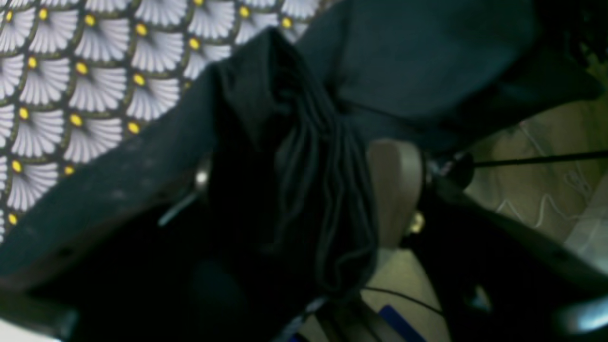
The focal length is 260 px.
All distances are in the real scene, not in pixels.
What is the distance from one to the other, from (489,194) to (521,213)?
0.690 ft

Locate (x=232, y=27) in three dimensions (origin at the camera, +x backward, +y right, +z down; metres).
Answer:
(-0.159, -0.048, -0.090)

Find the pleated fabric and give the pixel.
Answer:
[304, 180]

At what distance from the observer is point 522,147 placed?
116.2cm

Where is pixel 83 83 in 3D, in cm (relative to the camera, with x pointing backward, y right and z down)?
(-14.0, -12.4, -5.0)

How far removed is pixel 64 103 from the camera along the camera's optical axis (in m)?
0.137

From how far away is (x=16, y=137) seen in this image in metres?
0.132

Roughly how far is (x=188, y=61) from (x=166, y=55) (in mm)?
13

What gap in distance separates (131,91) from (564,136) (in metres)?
1.714

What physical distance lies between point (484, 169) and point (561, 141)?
0.458 m

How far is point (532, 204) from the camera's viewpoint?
1203 millimetres

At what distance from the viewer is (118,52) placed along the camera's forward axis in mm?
144

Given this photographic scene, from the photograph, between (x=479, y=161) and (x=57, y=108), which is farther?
(x=479, y=161)

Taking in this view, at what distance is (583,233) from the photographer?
1.200m

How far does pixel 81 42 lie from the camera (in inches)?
5.49

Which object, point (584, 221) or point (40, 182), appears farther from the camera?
point (584, 221)

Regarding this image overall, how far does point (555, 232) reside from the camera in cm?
122.9
